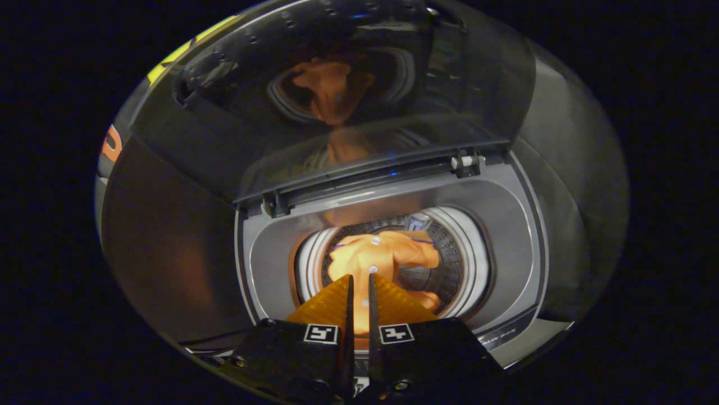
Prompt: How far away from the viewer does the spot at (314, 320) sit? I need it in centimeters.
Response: 7 cm.

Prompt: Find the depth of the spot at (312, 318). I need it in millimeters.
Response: 70 mm.

